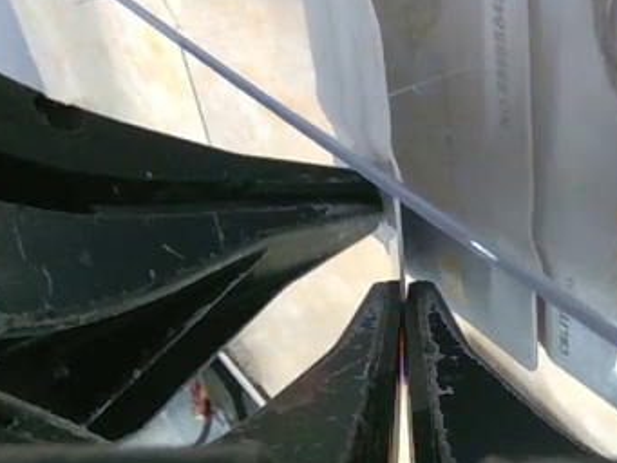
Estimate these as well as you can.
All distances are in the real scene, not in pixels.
- spatial distance the point at (96,263) to the point at (178,360): 2.3 inches
- spatial distance the point at (67,281) to the point at (118,129): 1.5 inches
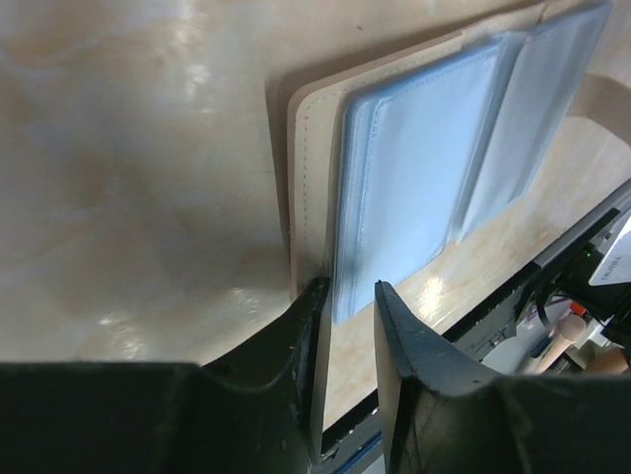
- spatial distance the point at (151,78) to the point at (620,210): 23.7 inches
- spatial distance the point at (360,166) to the point at (66,39): 2.9 inches
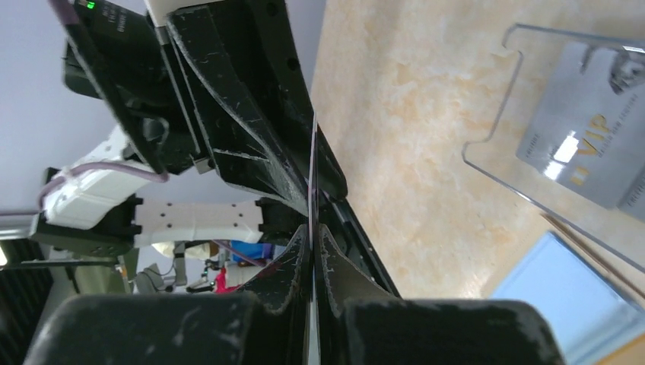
- spatial distance the point at (171,69) to the point at (607,280): 11.9 inches
- spatial distance the point at (453,204) to the point at (29,112): 31.4 inches
